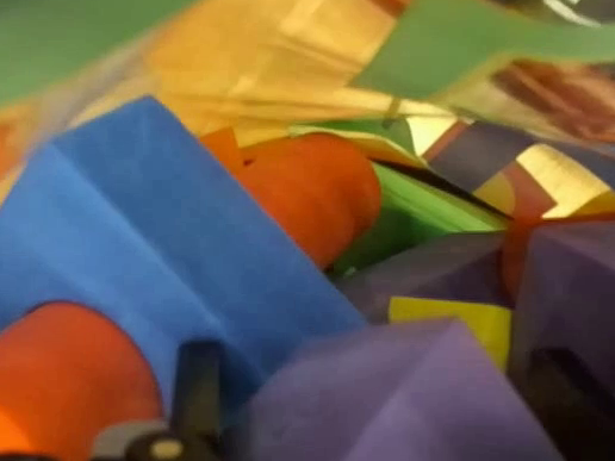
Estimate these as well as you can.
Is the blue block seen at (160, 219) more than 4 inches from where the picture was taken?
Answer: Yes
Please report the distance between the lens and the faceted purple block seen at (435, 459). Tell me briefly.
Answer: It's about 5.3 inches away.
am i right that pixel (272, 288) is further from camera than pixel (216, 382)
Answer: Yes
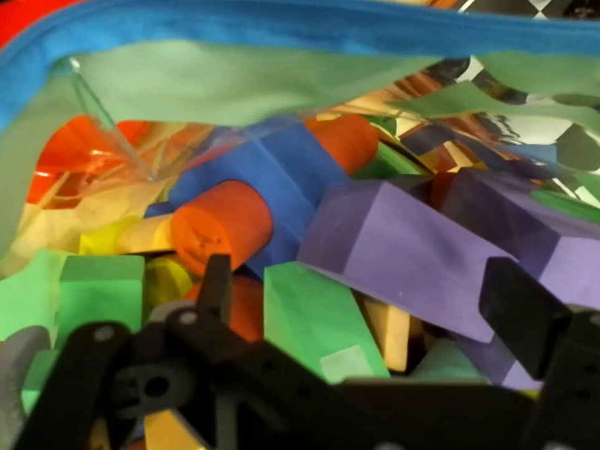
Is the purple block seen at (404, 249) more than 10 inches from where the picture was taken?
Answer: No
Please report the distance between the lens and the green block seen at (311, 306). Tell me briefly.
Answer: It's about 7.5 inches away.
am i right that pixel (371, 302) is further from camera than pixel (9, 372)
Answer: Yes
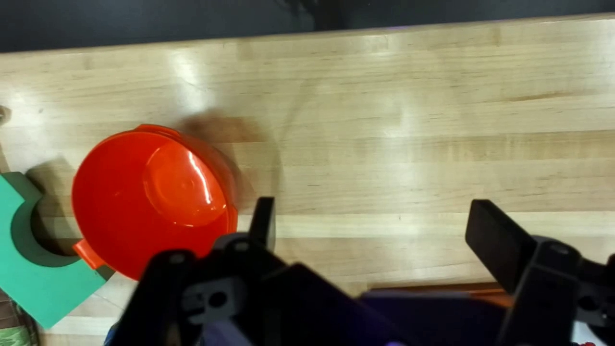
Is the green arch-shaped block seen at (48, 288) more than 20 inches from where the picture was taken?
Answer: No
Please report the distance between the lens and pixel (531, 257). Tell me briefly.
Answer: It's about 4.6 inches away.
am i right that the red bowl seen at (149, 197) is further from camera than pixel (359, 305)
Answer: Yes
